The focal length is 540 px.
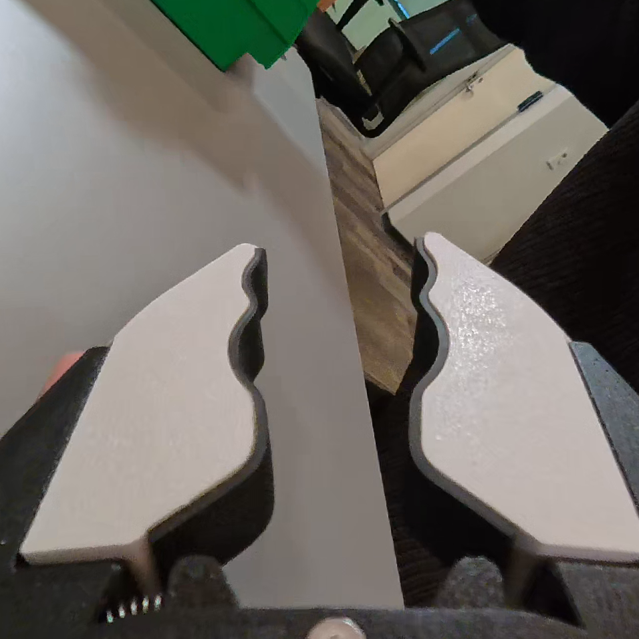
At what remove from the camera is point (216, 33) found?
0.36 m

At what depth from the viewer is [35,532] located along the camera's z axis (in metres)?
0.07

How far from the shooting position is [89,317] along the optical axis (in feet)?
0.56

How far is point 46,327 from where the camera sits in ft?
0.52

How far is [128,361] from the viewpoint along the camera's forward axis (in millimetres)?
91

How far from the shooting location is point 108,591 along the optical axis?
0.203 ft

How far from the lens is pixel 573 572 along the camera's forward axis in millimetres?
61

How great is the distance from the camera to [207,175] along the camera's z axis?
0.28 metres

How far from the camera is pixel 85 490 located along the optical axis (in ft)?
0.24
